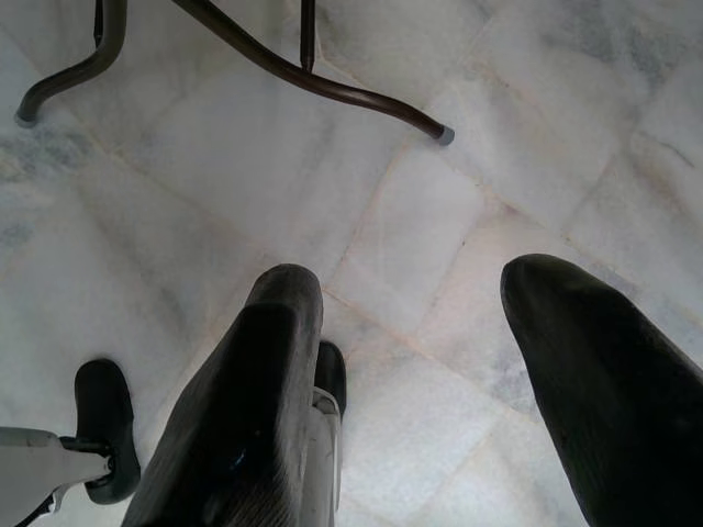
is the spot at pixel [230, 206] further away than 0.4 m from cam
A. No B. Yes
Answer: B
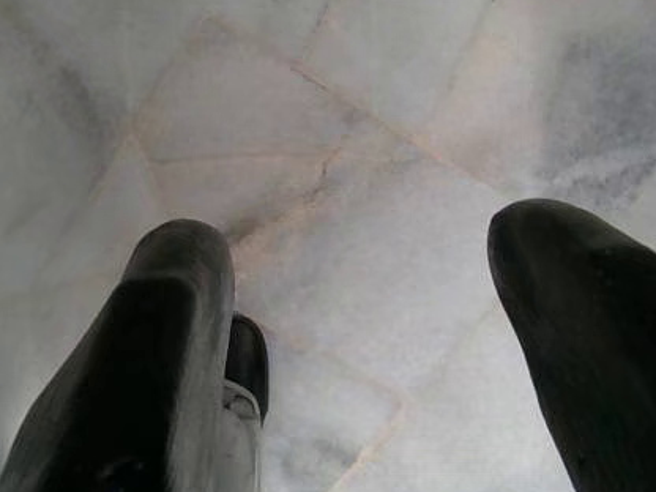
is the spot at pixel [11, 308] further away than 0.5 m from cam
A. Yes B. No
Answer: A
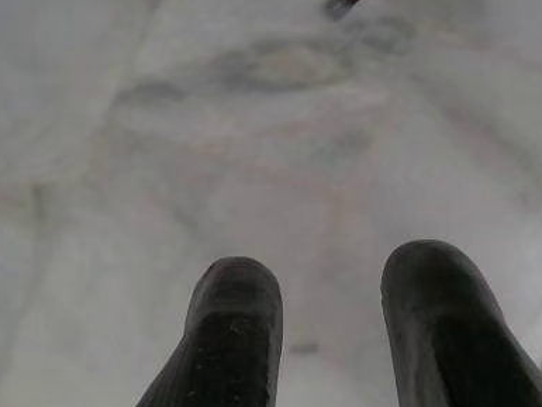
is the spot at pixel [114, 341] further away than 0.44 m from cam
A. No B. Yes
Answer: B
